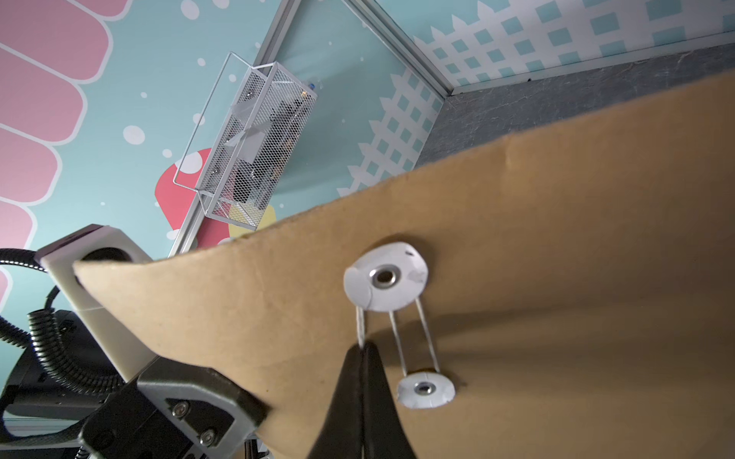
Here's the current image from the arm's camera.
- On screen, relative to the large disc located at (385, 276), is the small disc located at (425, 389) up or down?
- Down.
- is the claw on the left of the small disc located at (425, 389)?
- Yes.
